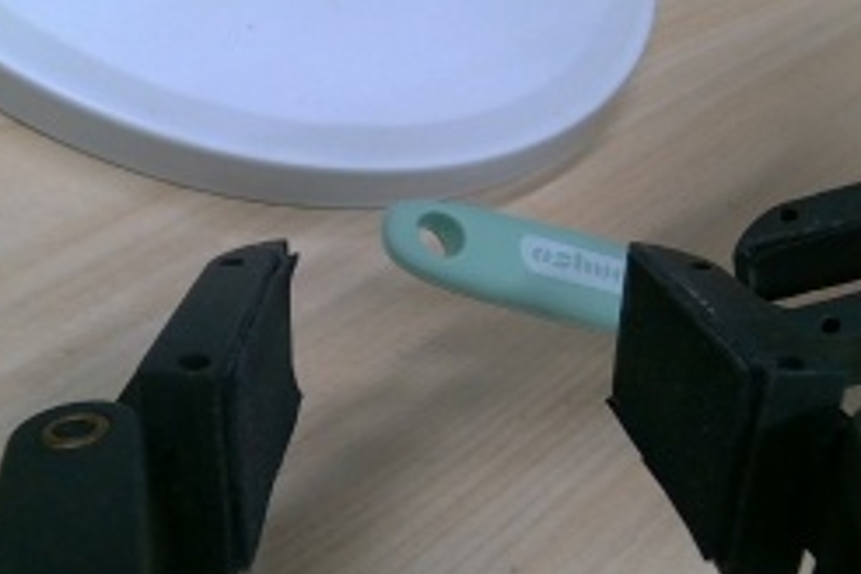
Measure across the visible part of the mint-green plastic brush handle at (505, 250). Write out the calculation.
True size ~ 1.4 cm
Endpoints: (492, 303), (514, 218)
Size in pixels = sqrt((514 - 492)**2 + (303 - 218)**2) = 88 px
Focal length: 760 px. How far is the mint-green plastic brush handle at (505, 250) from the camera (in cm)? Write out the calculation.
Distance = focal length * true size / size in pixels = 760 * 1.4 / 88 = 12.1 cm
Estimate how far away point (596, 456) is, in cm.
14.8
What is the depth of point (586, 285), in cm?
11.3
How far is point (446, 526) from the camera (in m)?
0.132
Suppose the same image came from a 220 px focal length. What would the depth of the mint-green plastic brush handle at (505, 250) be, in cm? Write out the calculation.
Distance = focal length * true size / size in pixels = 220 * 1.4 / 88 = 3.5 cm
